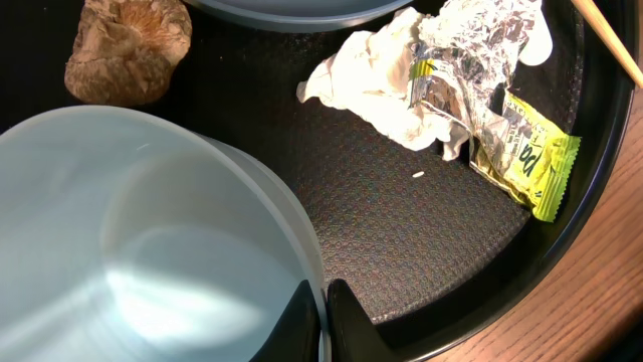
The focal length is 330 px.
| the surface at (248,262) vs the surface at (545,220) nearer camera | The surface at (248,262) |
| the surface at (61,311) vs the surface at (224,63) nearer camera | The surface at (61,311) |
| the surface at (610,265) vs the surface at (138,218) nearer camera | The surface at (138,218) |
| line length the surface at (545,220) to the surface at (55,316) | 233mm |
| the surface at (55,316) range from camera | 118mm |
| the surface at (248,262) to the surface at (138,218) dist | 48mm |
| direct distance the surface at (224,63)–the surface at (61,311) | 125mm |
